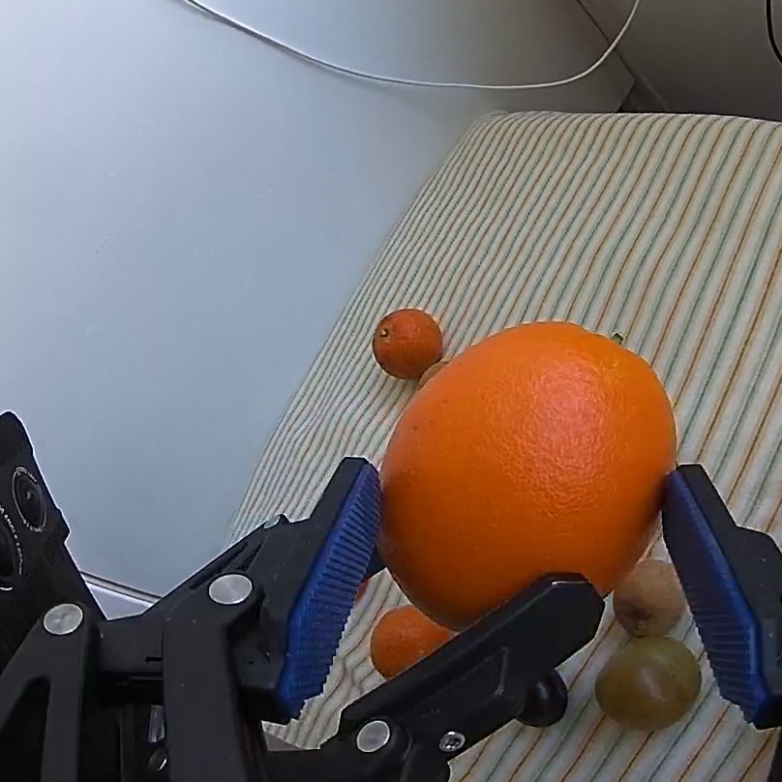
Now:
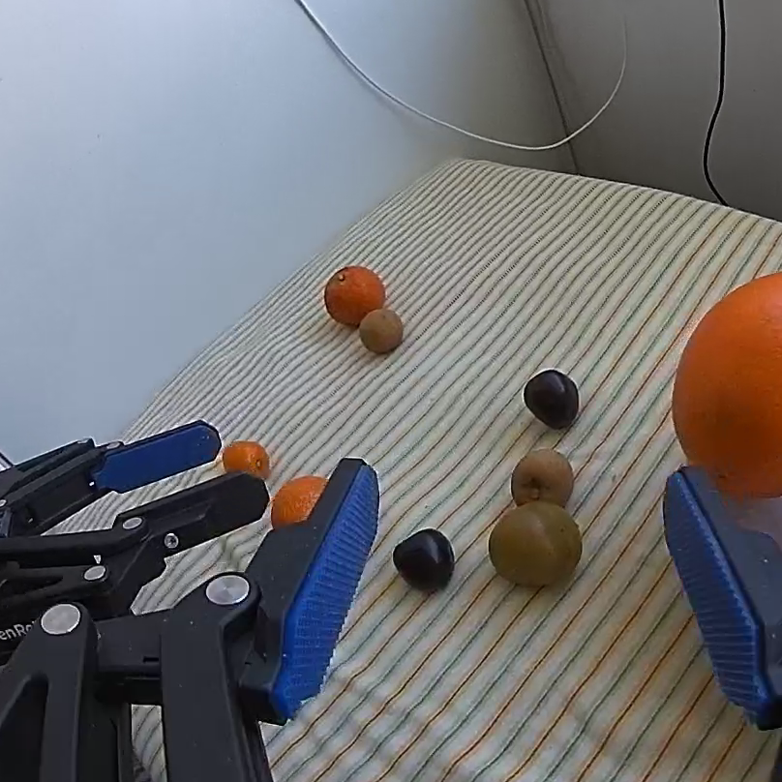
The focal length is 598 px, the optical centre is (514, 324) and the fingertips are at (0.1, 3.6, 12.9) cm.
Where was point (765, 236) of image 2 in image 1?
out of view
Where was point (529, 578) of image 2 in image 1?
[641, 722]
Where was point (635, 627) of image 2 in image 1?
[758, 770]
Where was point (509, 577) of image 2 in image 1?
[619, 719]
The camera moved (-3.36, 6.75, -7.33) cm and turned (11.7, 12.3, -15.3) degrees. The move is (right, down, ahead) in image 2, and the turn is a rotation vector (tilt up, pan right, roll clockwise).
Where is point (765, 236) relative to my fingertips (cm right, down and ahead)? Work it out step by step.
Same point in image 1: out of view, so can't triangulate
Estimated depth ≈ 31.5 cm
Right of the camera ≈ 14.2 cm
Down from the camera ≈ -5.0 cm
From the fingertips = (right, down, depth) − fingertips = (14.2, -5.0, 31.5) − (0.1, 3.6, 12.9) = (14.1, -8.6, 18.6) cm
Between the fingers? no
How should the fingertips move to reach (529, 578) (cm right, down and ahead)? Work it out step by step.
Same point in image 1: (641, 722)
Lens distortion: too large to triangulate
Estimated depth ≈ 19.9 cm
Right of the camera ≈ 0.6 cm
Down from the camera ≈ 9.0 cm
From the fingertips = (right, down, depth) − fingertips = (0.6, 9.0, 19.9) − (0.1, 3.6, 12.9) = (0.5, 5.4, 7.0) cm
Between the fingers? no
